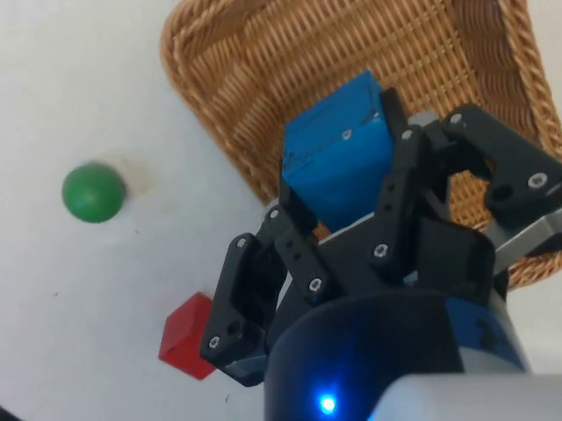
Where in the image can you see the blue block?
[337,162]

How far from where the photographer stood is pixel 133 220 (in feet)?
1.472

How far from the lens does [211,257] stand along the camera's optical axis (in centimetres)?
47.4

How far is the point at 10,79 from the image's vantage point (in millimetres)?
373

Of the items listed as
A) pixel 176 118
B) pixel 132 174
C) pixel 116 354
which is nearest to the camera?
pixel 176 118

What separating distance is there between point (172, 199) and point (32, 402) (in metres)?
0.336

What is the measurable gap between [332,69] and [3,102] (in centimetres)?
23.3

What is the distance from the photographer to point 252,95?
355 mm

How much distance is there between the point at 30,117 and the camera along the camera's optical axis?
390mm

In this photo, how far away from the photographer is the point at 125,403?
60.7 centimetres

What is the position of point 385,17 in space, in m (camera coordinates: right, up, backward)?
(0.064, 0.127, -0.337)

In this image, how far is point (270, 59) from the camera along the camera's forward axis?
35.0cm

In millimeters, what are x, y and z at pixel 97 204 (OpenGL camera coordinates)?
(-135, 11, -391)

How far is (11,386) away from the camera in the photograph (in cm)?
58.5

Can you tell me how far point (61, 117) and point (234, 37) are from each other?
14.6 centimetres

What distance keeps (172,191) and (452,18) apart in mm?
240

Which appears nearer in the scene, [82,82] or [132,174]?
[82,82]

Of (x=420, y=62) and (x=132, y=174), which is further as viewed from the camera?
(x=132, y=174)
